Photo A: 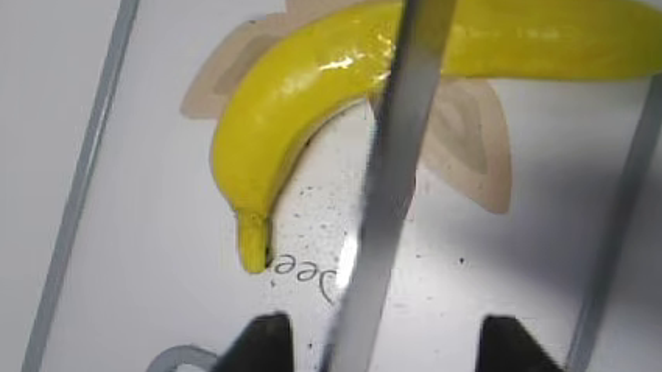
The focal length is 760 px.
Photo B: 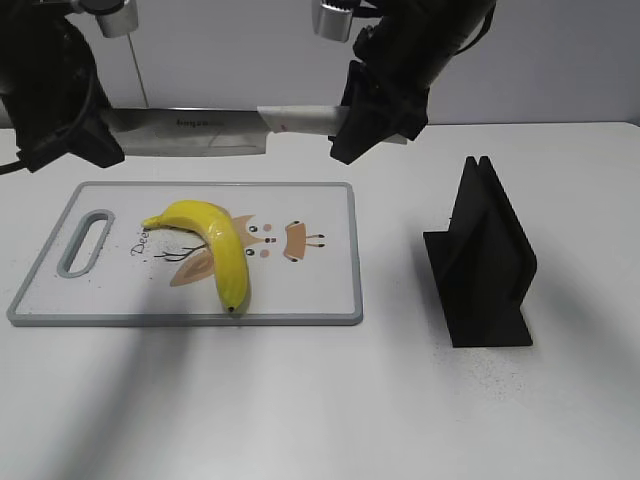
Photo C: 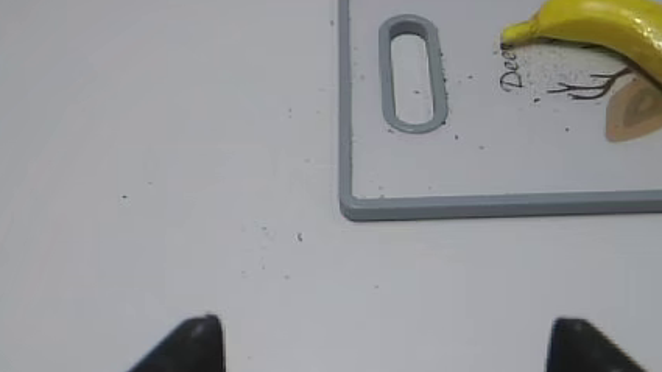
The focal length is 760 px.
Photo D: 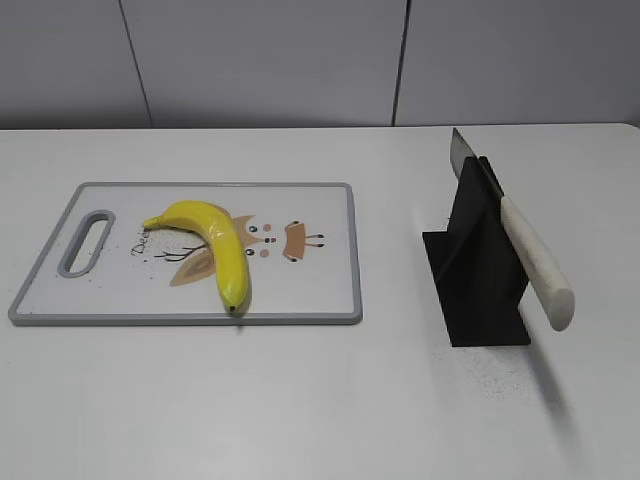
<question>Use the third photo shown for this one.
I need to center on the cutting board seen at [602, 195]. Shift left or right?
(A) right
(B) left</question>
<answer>A</answer>
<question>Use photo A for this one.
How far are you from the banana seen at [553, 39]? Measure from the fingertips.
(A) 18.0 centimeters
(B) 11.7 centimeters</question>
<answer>A</answer>
